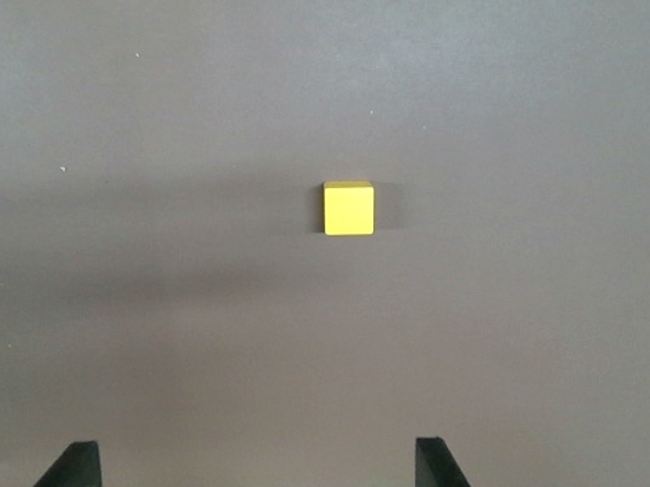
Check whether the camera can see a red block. No
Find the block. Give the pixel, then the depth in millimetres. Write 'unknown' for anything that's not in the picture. x=349, y=206, 554 mm
